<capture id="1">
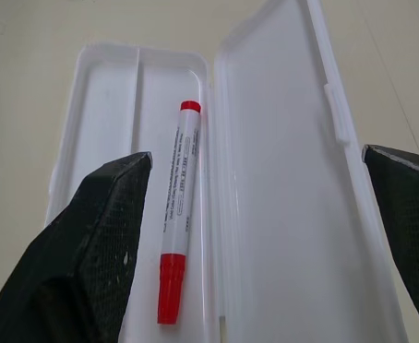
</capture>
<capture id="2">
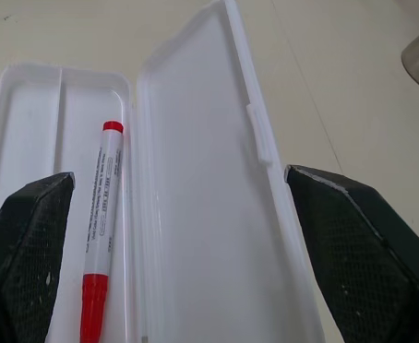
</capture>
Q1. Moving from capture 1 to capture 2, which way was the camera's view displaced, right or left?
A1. right

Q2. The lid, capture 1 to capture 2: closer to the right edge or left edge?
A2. left edge

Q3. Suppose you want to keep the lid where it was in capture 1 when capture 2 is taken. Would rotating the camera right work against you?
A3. yes

